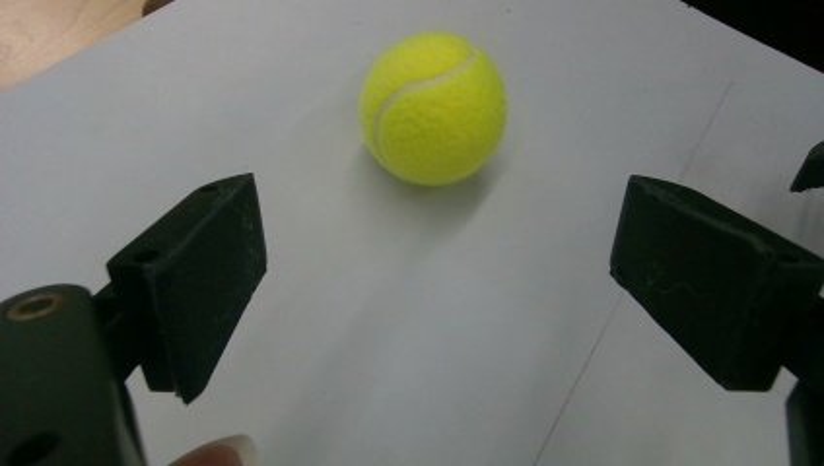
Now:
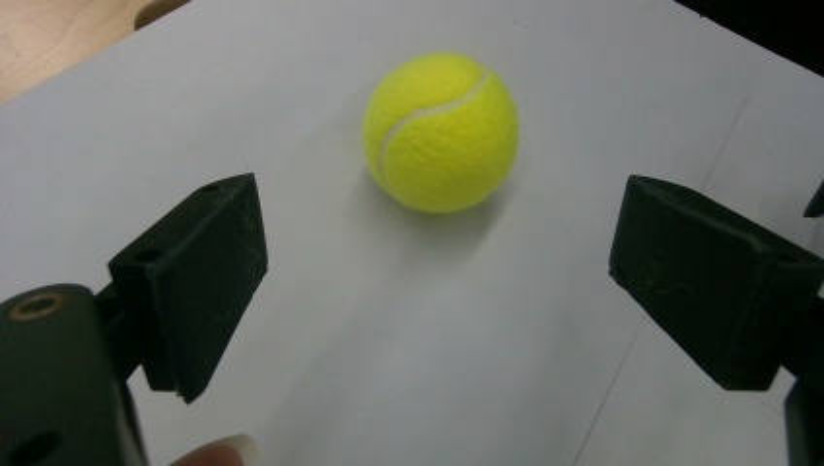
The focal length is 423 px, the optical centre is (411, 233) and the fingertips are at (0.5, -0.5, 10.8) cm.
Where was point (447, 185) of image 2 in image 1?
[439, 155]
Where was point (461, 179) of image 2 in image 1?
[452, 149]
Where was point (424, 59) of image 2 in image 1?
[417, 37]
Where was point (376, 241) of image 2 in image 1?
[372, 214]
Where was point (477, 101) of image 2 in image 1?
[466, 76]
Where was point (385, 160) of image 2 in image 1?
[381, 132]
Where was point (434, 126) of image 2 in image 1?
[426, 98]
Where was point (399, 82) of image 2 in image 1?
[393, 59]
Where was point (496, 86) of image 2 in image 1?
[485, 63]
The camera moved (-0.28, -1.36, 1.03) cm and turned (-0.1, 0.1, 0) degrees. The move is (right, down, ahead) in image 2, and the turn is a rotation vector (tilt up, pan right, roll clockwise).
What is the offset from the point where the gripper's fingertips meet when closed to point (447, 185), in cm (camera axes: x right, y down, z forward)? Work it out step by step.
Same point in image 1: (439, 155)
Lens distortion: small
Without the rotation = (439, 155) rotated by (0.1, -0.1, 0) degrees = (438, 154)
Disparity in y = 154 − 185 = -31 px
Pixels from centre = 154 − 233 = -79 px
Depth = (focal length × move down − pixels from centre × move ahead) / disparity = (423 × (-1.36) − (-79) × 1.03) / (-31) = (-575.28 − (-81.37)) / (-31) = -493.91 / (-31) = 15.9 cm
Right of the camera = (x − centre x) × depth / focal length = (447 − 411) × 15.9 / 423 = 1.4 cm
Down from the camera = (y − centre y) × depth / focal length = (185 − 233) × 15.9 / 423 = -1.8 cm
Offset = (right, down, depth) − fingertips = (1.4, -1.8, 15.9) − (0.5, -0.5, 10.8) = (0.9, -1.3, 5.1) cm
If I closed now, would that point be between the fingertips? no
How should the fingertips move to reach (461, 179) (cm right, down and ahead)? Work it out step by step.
Same point in image 1: (452, 149)
Lens distortion: small
Without the rotation = (452, 149) rotated by (0.1, -0.1, 0) degrees = (451, 148)
Disparity in y = 148 − 179 = -31 px
Pixels from centre = 148 − 233 = -85 px
Depth = (focal length × move down − pixels from centre × move ahead) / disparity = (423 × (-1.36) − (-85) × 1.03) / (-31) = (-575.28 − (-87.55)) / (-31) = -487.73 / (-31) = 15.7 cm
Right of the camera = (x − centre x) × depth / focal length = (461 − 411) × 15.7 / 423 = 1.9 cm
Down from the camera = (y − centre y) × depth / focal length = (179 − 233) × 15.7 / 423 = -2.0 cm
Offset = (right, down, depth) − fingertips = (1.9, -2.0, 15.7) − (0.5, -0.5, 10.8) = (1.4, -1.5, 4.9) cm
If I closed now, would that point be between the fingertips? no
